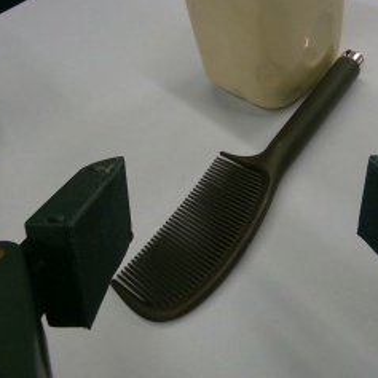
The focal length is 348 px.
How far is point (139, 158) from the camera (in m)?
0.245
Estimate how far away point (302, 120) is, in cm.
22.2
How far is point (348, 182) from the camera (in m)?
0.203
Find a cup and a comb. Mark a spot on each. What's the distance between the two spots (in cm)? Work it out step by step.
Cup: pixel (267, 43), depth ≈ 19.9 cm
Comb: pixel (219, 227), depth ≈ 19.7 cm
Offset across the image ≈ 10.9 cm
Depth offset = 19.9 - 19.7 = 0.2 cm
Straight-line distance = √(offset across the image² + depth offset²) = √(10.9² + 0.2²) = 10.9 cm
